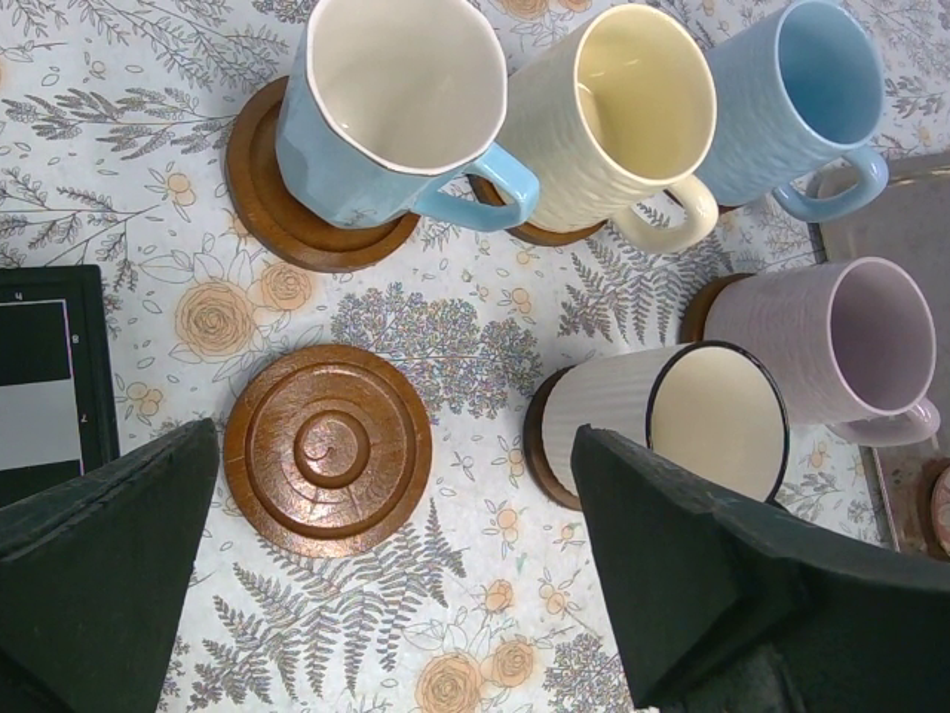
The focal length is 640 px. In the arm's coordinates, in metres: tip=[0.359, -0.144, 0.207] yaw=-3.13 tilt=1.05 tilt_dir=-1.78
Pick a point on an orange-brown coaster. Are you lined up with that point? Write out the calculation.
Orange-brown coaster: pixel (325, 437)
Where the gripper would land if it went straight down: (269, 446)
Gap right in the picture ≈ 0.029 m
Gap up in the picture ≈ 0.005 m
Picture right, in the arm's axes = (cos(yaw), sin(yaw)) = (cos(-3.13), sin(-3.13)) = (-1.000, -0.012)
Picture up, in the arm's axes = (-sin(yaw), cos(yaw)) = (0.012, -1.000)
Move = gap right · picture right + gap up · picture up = 0.029 · (-1.000, -0.012) + 0.005 · (0.012, -1.000) = (-0.029, -0.005) m
Target = tip + move = (0.359, -0.144) + (-0.029, -0.005) = (0.330, -0.149) m
Length of the move = √((-0.029)² + (-0.005)²) = 0.029 m
Lined up (within 0.02 m)? 0.029 ≥ 0.02, so no
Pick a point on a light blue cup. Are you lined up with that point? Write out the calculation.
Light blue cup: pixel (797, 67)
Where the gripper would land if it went straight down: (269, 446)
Gap right in the picture ≈ 0.311 m
Gap up in the picture ≈ 0.239 m
Picture right, in the arm's axes = (cos(yaw), sin(yaw)) = (cos(-3.13), sin(-3.13)) = (-1.000, -0.012)
Picture up, in the arm's axes = (-sin(yaw), cos(yaw)) = (0.012, -1.000)
Move = gap right · picture right + gap up · picture up = 0.311 · (-1.000, -0.012) + 0.239 · (0.012, -1.000) = (-0.308, -0.243) m
Target = tip + move = (0.359, -0.144) + (-0.308, -0.243) = (0.051, -0.387) m
Length of the move = √((-0.308)² + (-0.243)²) = 0.392 m
Lined up (within 0.02 m)? 0.392 ≥ 0.02, so no
